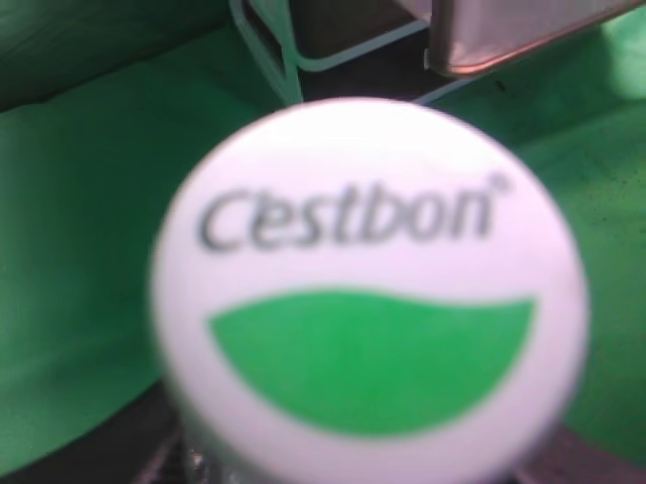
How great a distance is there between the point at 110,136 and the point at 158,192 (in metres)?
0.097

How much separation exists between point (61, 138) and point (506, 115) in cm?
44.1

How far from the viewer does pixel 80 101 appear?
544mm

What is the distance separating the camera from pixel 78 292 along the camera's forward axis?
419 millimetres

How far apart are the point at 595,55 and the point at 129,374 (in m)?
0.489

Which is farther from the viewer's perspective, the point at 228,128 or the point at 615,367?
the point at 228,128

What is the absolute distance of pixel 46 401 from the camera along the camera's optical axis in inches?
14.46

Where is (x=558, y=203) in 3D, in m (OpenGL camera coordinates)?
(0.181, 0.019, -0.388)

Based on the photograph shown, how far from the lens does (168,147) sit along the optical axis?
50.1 centimetres

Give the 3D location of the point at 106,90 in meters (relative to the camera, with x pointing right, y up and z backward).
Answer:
(-0.242, 0.152, -0.551)

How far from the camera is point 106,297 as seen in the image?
1.362 ft

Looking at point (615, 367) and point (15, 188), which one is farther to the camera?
point (15, 188)

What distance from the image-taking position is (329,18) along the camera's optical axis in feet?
1.188

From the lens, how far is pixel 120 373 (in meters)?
0.377

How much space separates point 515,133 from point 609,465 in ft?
1.320

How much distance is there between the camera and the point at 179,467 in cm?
6.4

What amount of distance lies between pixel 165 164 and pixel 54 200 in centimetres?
10.7

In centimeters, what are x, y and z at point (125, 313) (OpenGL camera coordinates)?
(-16.4, -7.0, -40.7)

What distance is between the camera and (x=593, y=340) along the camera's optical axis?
0.333 metres

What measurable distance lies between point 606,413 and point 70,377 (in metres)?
0.372

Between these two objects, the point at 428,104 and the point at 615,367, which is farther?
the point at 428,104
